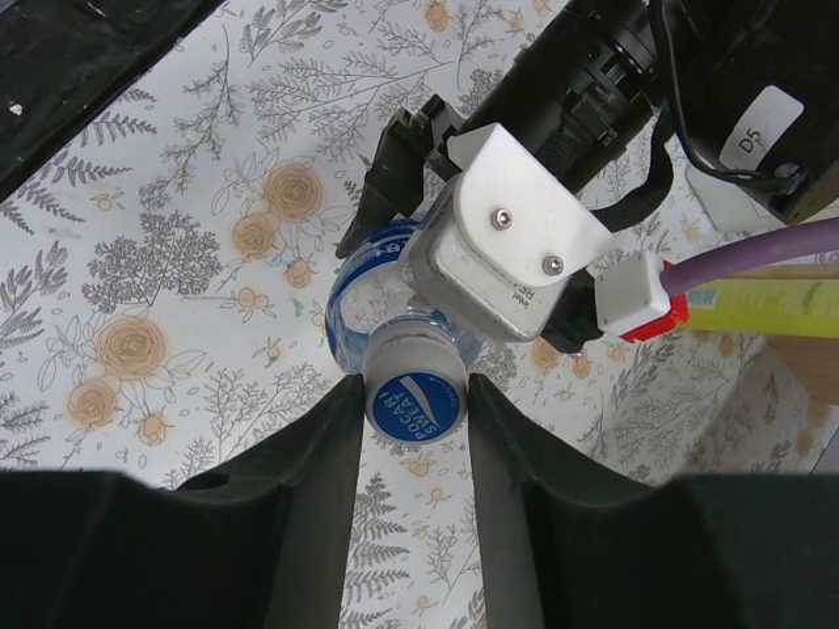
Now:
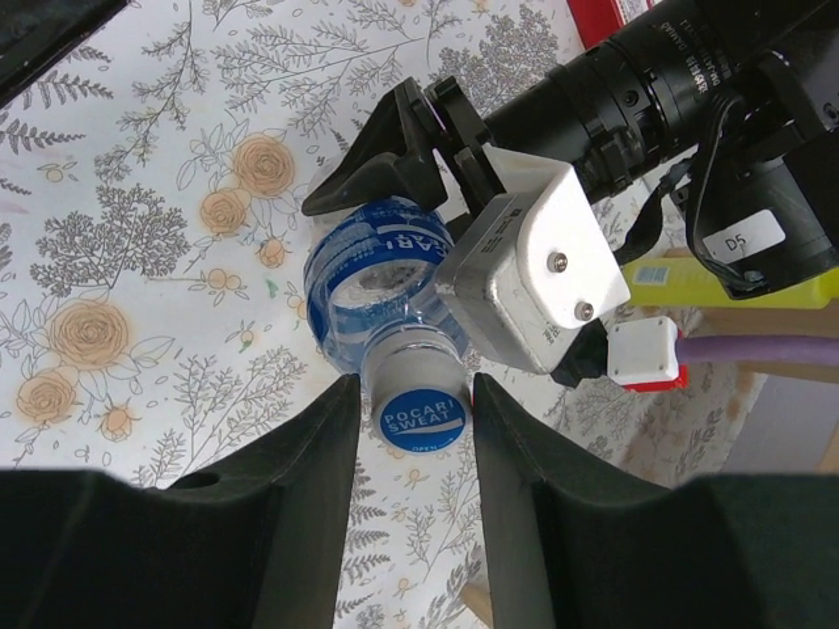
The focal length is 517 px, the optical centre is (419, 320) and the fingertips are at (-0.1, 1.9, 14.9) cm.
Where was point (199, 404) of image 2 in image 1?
[227, 414]
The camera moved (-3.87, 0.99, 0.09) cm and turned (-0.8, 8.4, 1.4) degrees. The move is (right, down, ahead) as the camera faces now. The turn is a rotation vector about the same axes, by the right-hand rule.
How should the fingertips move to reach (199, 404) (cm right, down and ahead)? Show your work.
Match in image 1: (227, 414)
Lens distortion: small
Without the rotation = (227, 414) rotated by (0.8, -8.4, -1.4) degrees = (138, 419)
Parallax in x = 138 - 199 = -61 px
Pixels from centre = 138 - 419 = -281 px
Depth = (focal length * move right - pixels from centre * move ahead) / parallax = (517 * (-3.87) - (-281) * 0.09) / (-61) = (-2000.79 - (-25.29)) / (-61) = -1975.5 / (-61) = 32.4 cm
Right of the camera ~ -13.9 cm
Down from the camera ~ 5.3 cm
From the fingertips = (right, down, depth) - fingertips = (-13.9, 5.3, 32.4) - (-0.1, 1.9, 14.9) = (-13.8, 3.4, 17.5) cm
Between the fingers? no
